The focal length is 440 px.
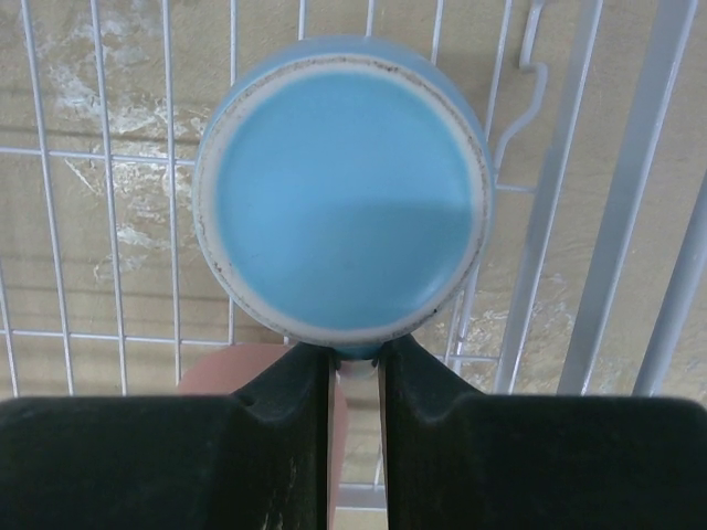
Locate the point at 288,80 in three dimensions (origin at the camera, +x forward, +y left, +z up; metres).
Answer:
(0.081, 0.013, 0.036)

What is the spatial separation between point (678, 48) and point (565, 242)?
0.108m

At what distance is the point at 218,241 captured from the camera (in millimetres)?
89

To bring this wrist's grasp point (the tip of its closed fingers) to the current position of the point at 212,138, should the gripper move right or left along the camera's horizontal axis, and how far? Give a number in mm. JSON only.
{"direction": "left", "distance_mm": 28}

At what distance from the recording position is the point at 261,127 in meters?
0.083

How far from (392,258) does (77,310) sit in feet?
0.769

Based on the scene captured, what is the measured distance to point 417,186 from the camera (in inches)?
3.34

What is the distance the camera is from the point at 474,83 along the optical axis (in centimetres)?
21.5

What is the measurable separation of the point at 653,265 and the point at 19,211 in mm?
353

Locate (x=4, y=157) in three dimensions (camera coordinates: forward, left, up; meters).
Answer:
(0.221, 0.184, 0.059)

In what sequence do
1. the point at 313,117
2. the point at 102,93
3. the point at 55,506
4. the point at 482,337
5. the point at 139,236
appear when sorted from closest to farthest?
1. the point at 55,506
2. the point at 313,117
3. the point at 102,93
4. the point at 139,236
5. the point at 482,337

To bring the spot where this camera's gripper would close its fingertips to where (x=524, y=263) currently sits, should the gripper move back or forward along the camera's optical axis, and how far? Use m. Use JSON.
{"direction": "forward", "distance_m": 0.095}

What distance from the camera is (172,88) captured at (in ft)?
0.698

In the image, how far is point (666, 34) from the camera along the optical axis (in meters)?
0.211

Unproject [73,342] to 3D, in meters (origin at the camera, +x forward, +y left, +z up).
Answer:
(0.254, 0.170, -0.043)

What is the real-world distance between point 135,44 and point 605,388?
0.327 m

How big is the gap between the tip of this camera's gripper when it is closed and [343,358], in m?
0.036

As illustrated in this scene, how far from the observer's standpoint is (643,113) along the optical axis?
0.221 m

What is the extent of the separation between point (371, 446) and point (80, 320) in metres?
0.193

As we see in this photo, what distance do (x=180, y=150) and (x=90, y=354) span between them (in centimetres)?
13.6

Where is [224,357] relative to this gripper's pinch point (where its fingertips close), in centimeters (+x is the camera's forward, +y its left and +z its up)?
(7.2, 6.8, -2.8)

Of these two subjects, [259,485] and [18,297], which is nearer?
[259,485]

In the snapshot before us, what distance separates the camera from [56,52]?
0.207 meters

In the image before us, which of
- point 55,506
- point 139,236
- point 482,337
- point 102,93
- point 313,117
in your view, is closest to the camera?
point 55,506

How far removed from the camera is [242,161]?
85mm
